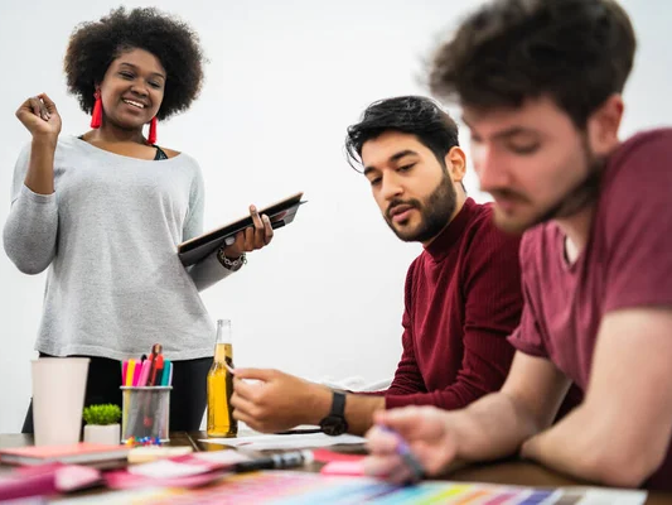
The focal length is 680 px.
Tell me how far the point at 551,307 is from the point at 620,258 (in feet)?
0.61

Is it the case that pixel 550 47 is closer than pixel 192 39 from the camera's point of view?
Yes

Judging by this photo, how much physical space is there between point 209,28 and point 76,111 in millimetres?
697

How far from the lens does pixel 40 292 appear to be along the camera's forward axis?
2.73 meters

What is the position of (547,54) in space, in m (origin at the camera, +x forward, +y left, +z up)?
(0.75, -0.23, 0.21)

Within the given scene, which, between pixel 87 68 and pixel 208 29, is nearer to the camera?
pixel 87 68

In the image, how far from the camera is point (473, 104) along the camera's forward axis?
0.79 meters

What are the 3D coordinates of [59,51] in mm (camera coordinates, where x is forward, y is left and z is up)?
(2849, 1160, 845)

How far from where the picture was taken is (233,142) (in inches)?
118

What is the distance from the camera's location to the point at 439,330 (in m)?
1.43

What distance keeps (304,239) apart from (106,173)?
54.4 inches

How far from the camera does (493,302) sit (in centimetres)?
127

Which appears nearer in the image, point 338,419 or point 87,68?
point 338,419

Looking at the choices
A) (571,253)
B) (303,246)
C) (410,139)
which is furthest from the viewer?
(303,246)

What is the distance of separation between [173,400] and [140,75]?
89 cm

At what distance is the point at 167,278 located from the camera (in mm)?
1717

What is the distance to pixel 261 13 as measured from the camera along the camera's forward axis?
10.2ft

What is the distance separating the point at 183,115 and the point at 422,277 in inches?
67.7

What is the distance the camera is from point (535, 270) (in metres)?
0.96

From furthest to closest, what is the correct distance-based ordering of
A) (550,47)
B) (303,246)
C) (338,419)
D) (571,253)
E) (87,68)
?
(303,246), (87,68), (338,419), (571,253), (550,47)

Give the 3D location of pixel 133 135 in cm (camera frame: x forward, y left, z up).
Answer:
(188, 56, 32)

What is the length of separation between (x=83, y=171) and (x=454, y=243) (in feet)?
3.06

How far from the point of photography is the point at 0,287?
267cm
